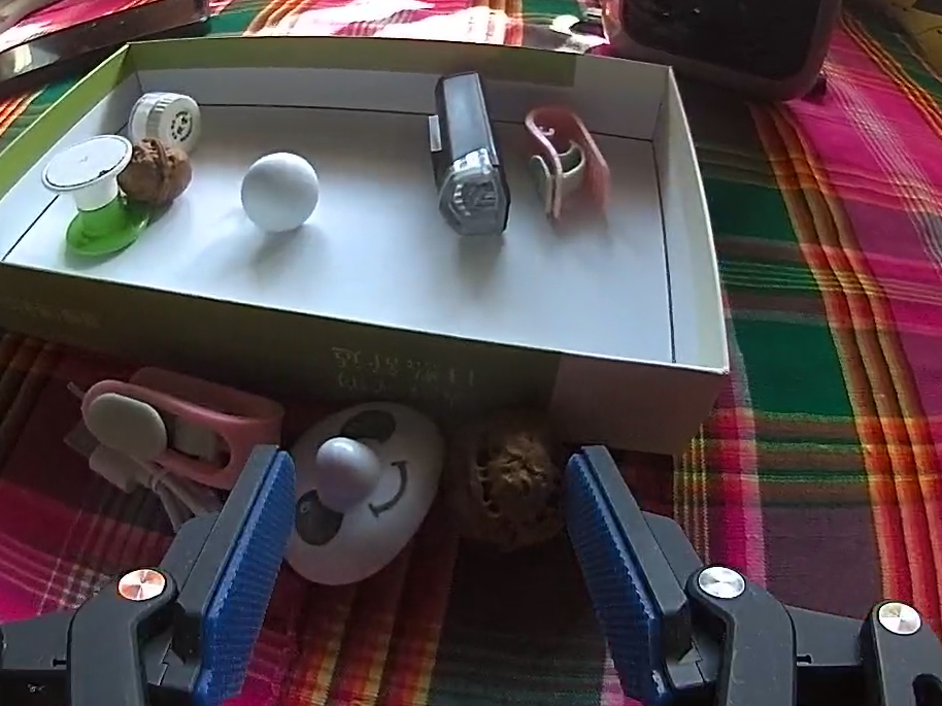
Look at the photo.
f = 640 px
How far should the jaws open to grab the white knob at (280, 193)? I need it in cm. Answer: 2.6 centimetres
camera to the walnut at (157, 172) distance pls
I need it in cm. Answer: 20.8 centimetres
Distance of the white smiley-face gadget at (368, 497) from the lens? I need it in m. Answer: 0.124 metres
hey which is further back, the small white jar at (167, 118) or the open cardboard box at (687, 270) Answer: The small white jar
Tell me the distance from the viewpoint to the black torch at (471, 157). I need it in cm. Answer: 19.3 centimetres
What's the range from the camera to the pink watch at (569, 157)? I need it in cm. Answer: 21.5 centimetres
